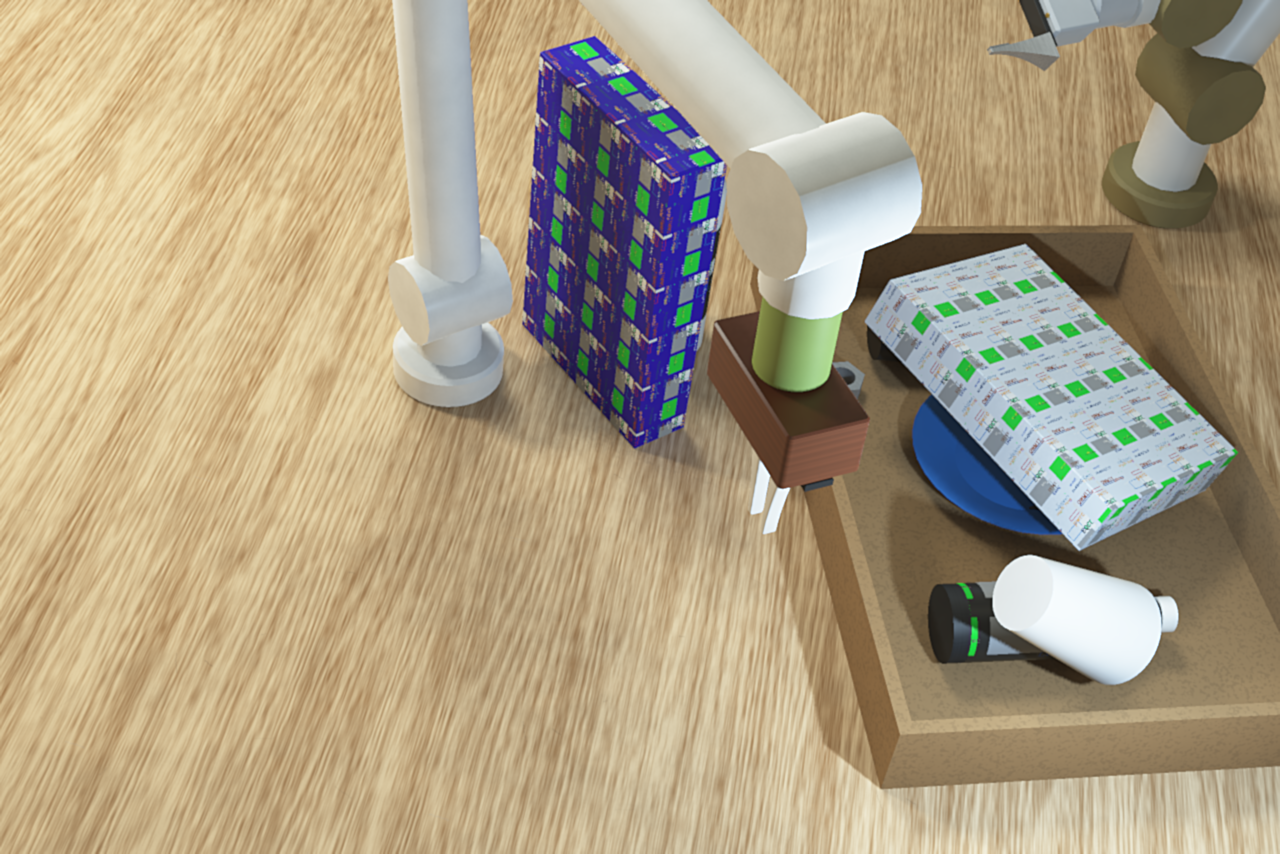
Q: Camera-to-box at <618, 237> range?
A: The depth is 1.46 metres.
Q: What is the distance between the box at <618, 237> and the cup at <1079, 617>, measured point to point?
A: Close to 0.49 metres.
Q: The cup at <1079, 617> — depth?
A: I'd estimate 1.29 metres.
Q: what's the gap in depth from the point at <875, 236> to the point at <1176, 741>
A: That's about 0.34 metres.
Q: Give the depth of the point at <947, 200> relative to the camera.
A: Looks like 1.89 metres.
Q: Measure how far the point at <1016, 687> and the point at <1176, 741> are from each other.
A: About 0.14 metres.
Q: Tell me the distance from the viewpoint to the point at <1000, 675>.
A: Roughly 1.43 metres.
